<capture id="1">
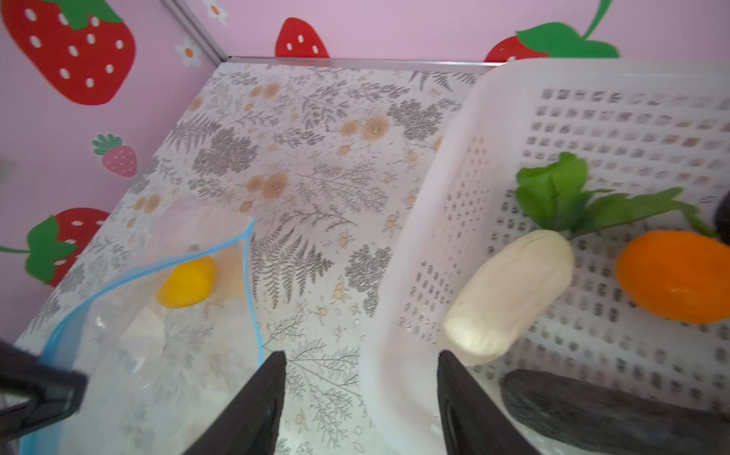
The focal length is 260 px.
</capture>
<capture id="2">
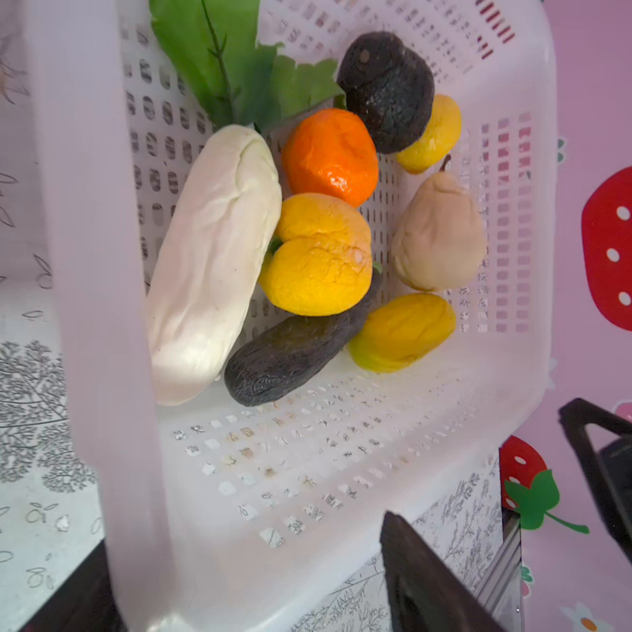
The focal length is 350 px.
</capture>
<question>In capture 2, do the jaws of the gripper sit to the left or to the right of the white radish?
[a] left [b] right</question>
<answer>b</answer>
